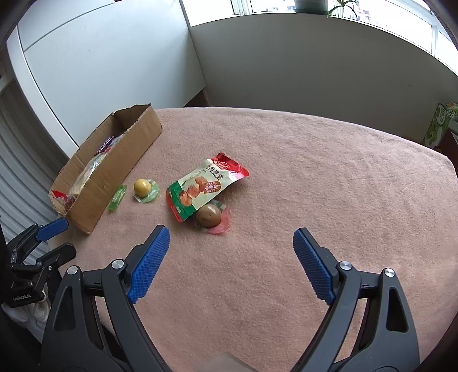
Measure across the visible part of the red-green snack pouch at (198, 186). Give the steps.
Real size ≈ 9.8 cm
Edges: (170, 207), (235, 161)
Size in pixels = √((235 − 170)² + (207 − 161)²) = 80 px
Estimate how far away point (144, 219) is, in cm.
20.7
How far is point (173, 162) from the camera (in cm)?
26.2
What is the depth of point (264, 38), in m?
0.481
